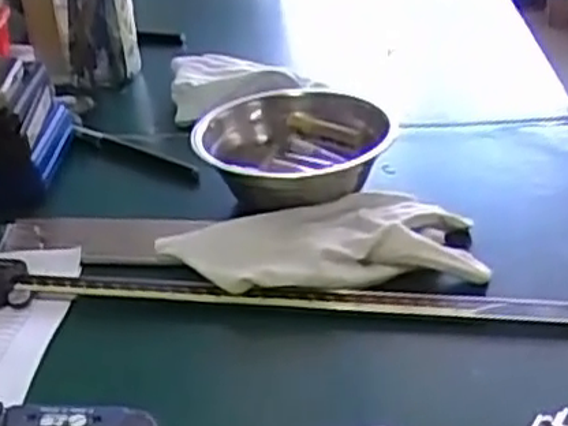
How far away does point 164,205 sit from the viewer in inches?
21.81

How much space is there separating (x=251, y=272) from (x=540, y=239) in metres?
0.170

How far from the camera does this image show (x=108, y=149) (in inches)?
24.08

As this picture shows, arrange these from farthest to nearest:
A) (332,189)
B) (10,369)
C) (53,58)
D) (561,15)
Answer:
(561,15) > (53,58) > (332,189) > (10,369)

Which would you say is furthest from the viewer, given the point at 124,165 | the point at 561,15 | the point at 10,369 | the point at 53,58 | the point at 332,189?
the point at 561,15

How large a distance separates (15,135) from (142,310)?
0.465 feet

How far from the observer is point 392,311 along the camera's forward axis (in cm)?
43.5

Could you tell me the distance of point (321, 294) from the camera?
445 mm

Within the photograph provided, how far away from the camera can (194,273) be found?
45.9 cm

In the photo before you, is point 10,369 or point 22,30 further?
point 22,30

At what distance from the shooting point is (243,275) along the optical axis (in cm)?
44.6

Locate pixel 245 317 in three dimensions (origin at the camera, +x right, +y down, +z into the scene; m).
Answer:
(-0.021, 0.057, 0.453)

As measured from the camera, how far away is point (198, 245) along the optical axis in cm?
47.8

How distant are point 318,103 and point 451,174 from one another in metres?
0.101

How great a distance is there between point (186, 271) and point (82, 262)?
0.236ft

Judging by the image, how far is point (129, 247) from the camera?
1.635 feet

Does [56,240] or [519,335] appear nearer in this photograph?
[519,335]

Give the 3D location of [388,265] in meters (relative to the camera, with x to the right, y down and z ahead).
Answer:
(0.057, 0.029, 0.455)

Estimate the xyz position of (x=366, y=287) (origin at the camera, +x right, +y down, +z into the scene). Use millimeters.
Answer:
(45, 40, 451)

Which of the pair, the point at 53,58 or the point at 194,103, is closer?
the point at 194,103

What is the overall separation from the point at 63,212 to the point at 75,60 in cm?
22.2

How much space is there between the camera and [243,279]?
0.446 meters

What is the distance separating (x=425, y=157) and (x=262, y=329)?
20.1cm
